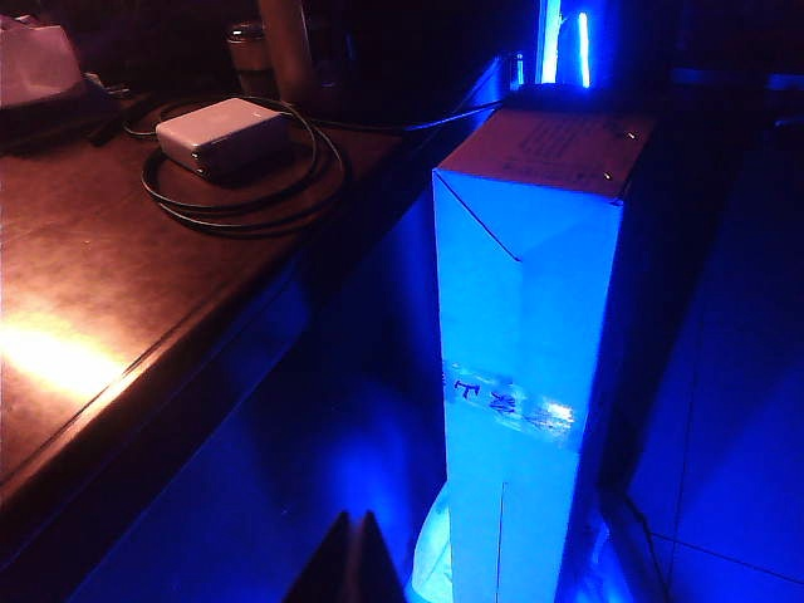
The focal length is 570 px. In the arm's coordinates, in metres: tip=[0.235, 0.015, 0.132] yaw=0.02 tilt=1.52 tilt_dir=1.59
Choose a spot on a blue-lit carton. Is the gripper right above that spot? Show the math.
Blue-lit carton: pixel (535, 352)
Going straight down, the gripper lands: below the image
Error right in the image ~ 0.073 m
Error up in the image ~ 0.245 m
Image right, in the arm's axes = (cos(yaw), sin(yaw)) = (cos(0.02), sin(0.02)) = (1.000, 0.020)
Image up, in the arm's axes = (-sin(yaw), cos(yaw)) = (-0.020, 1.000)
Move = error right * image right + error up * image up = 0.073 * (1.000, 0.020) + 0.245 * (-0.020, 1.000) = (0.068, 0.246) m
Goal = tip + move = (0.235, 0.015) + (0.068, 0.246) = (0.303, 0.261) m
Distance to move = sqrt(0.068**2 + 0.246**2) = 0.255 m
Lined up (within 0.02 m)? 0.255 >= 0.02, so no
